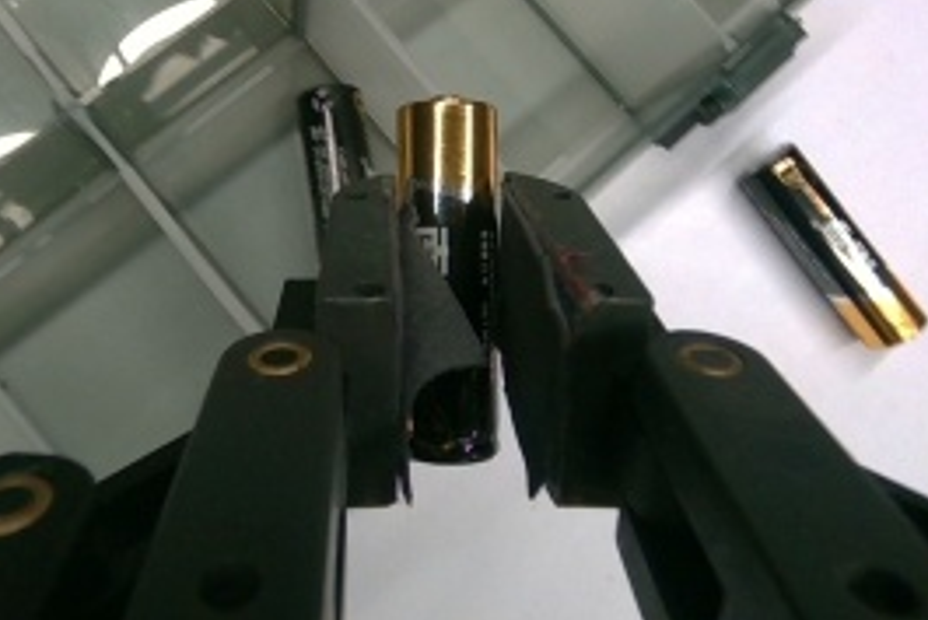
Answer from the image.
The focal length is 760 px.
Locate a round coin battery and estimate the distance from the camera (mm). No round coin battery visible
